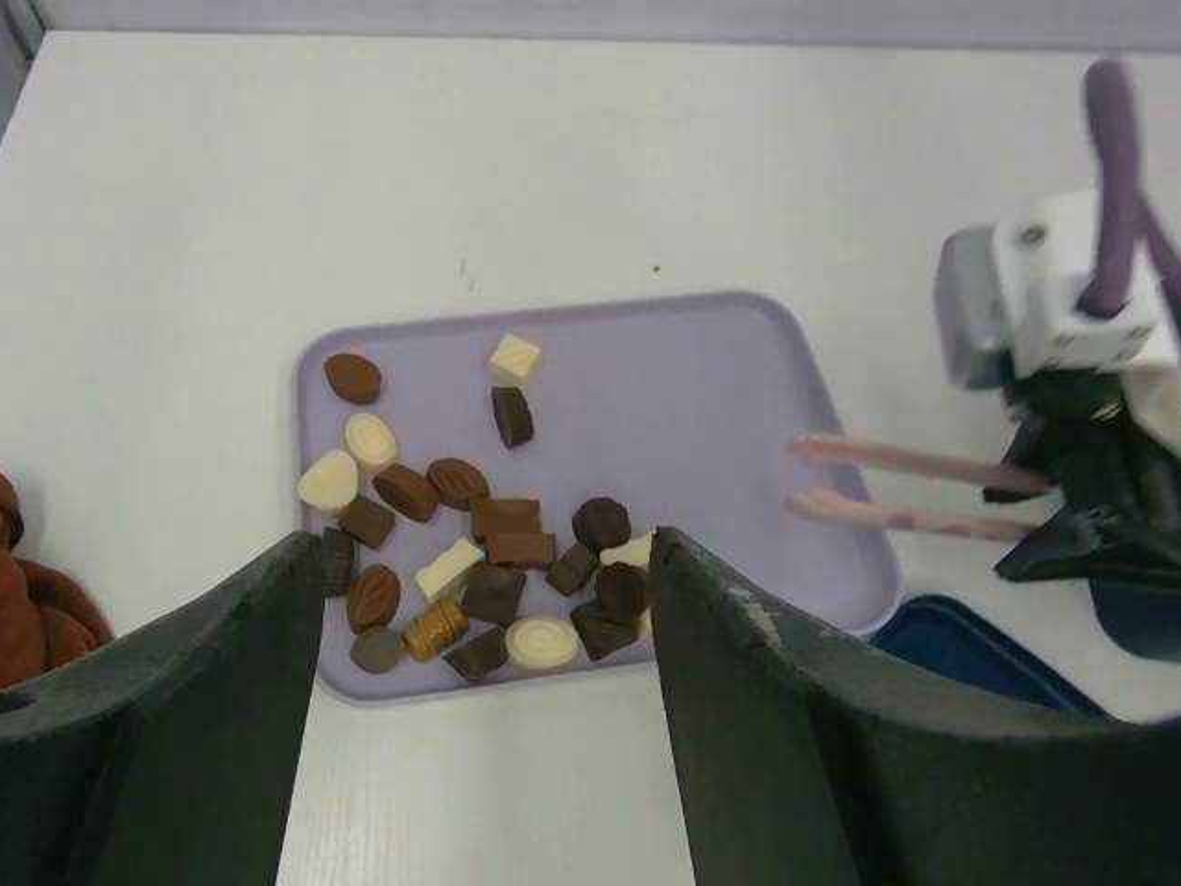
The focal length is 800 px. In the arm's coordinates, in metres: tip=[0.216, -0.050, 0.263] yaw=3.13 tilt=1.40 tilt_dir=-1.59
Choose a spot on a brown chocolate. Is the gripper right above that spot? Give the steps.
Brown chocolate: at (355, 379)
Where the gripper would land: (478, 759)
Gap right in the picture ≈ -0.069 m
Gap up in the picture ≈ 0.200 m
Picture right, in the arm's axes = (cos(yaw), sin(yaw)) = (cos(3.13), sin(3.13)) = (-1.000, 0.012)
Picture up, in the arm's axes = (-sin(yaw), cos(yaw)) = (-0.012, -1.000)
Move = gap right × picture right + gap up × picture up = -0.069 × (-1.000, 0.012) + 0.200 × (-0.012, -1.000) = (0.067, -0.201) m
Target = tip + move = (0.216, -0.050) + (0.067, -0.201) = (0.283, -0.251) m
Length of the move = √(0.067² + (-0.201)²) = 0.212 m
Lined up (within 0.02 m)? 0.212 ≥ 0.02, so no
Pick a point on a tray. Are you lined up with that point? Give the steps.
Tray: at (936, 635)
Where the gripper would land: (478, 759)
Gap right in the picture ≈ 0.234 m
Gap up in the picture ≈ 0.057 m
Picture right, in the arm's axes = (cos(yaw), sin(yaw)) = (cos(3.13), sin(3.13)) = (-1.000, 0.012)
Picture up, in the arm's axes = (-sin(yaw), cos(yaw)) = (-0.012, -1.000)
Move = gap right × picture right + gap up × picture up = 0.234 × (-1.000, 0.012) + 0.057 × (-0.012, -1.000) = (-0.235, -0.054) m
Target = tip + move = (0.216, -0.050) + (-0.235, -0.054) = (-0.019, -0.104) m
Length of the move = √((-0.235)² + (-0.054)²) = 0.241 m
Lined up (within 0.02 m)? 0.241 ≥ 0.02, so no
